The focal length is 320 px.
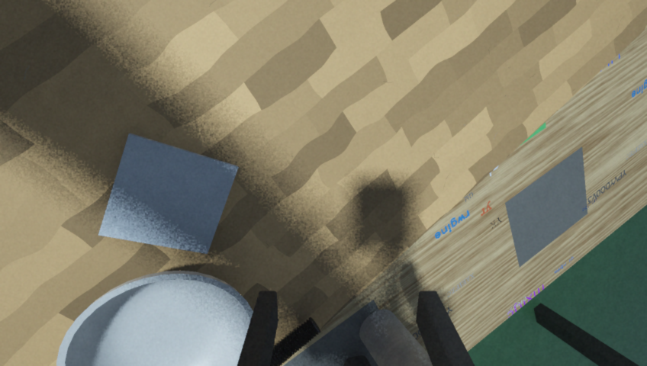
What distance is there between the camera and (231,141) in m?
0.165

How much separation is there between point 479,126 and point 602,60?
125 mm

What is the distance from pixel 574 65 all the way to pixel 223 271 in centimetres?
28.6

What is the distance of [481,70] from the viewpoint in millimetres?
210

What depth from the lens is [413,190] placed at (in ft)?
0.716

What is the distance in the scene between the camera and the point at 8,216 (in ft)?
0.458

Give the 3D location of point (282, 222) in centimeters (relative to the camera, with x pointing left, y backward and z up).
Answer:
(2.4, -18.9, -2.3)

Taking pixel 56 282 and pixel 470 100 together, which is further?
pixel 470 100

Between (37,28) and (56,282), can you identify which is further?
(56,282)

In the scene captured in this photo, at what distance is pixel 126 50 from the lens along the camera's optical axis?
138 mm

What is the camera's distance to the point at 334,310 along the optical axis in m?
0.223

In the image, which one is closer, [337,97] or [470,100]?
[337,97]

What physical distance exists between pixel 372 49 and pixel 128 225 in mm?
155

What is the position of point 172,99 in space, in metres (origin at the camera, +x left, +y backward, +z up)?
(0.070, -0.150, 0.039)

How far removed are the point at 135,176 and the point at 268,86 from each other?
7.7cm

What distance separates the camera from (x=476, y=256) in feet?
0.866

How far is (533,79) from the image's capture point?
0.230 m
